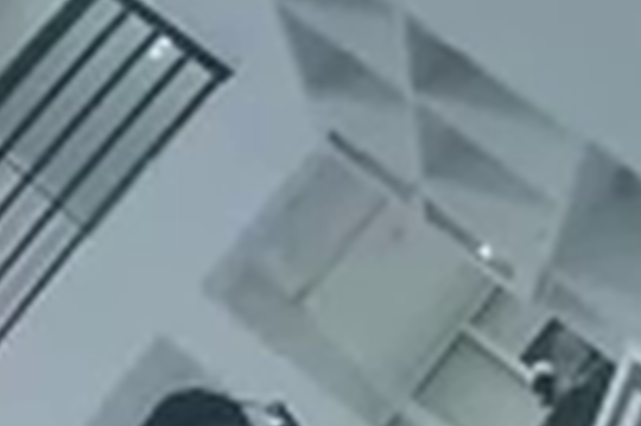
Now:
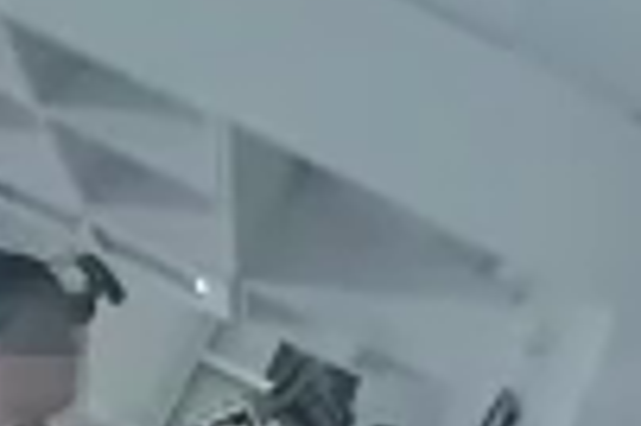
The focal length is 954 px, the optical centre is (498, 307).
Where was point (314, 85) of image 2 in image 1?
out of view
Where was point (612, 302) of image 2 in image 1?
out of view
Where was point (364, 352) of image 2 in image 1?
out of view
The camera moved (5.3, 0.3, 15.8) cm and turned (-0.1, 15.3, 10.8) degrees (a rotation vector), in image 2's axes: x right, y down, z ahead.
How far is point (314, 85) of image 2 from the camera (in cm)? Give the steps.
Same point in image 1: out of view, so can't triangulate
Depth by eye ~ 109.7 cm
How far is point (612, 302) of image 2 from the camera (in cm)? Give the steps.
Same point in image 1: out of view, so can't triangulate
Depth by eye ~ 113.1 cm
